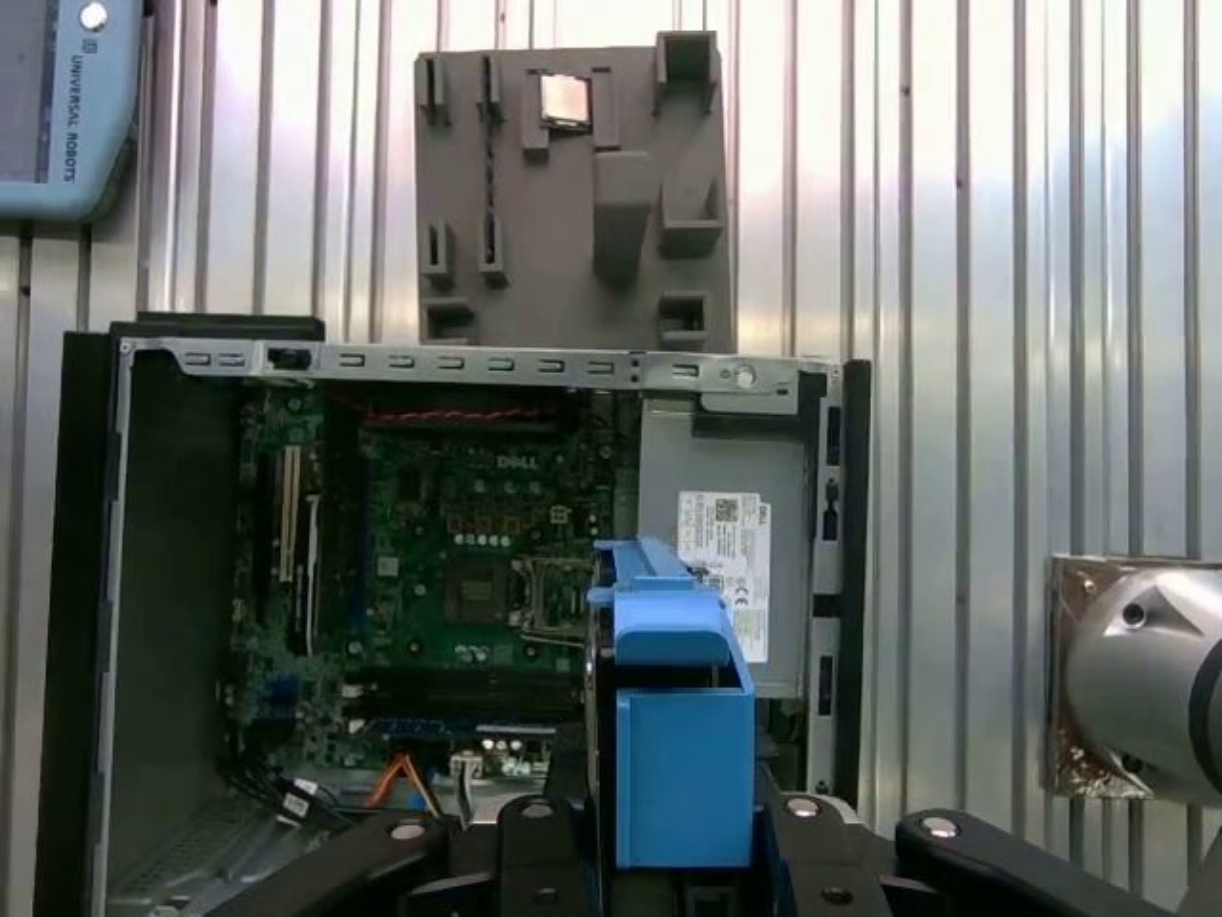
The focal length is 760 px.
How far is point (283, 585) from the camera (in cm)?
48.4
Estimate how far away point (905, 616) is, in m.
0.509
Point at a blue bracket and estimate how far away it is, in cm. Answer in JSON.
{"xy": [684, 740], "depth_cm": 11.4}
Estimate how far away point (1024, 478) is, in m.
0.512
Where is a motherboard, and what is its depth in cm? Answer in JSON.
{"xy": [417, 530], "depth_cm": 48.7}
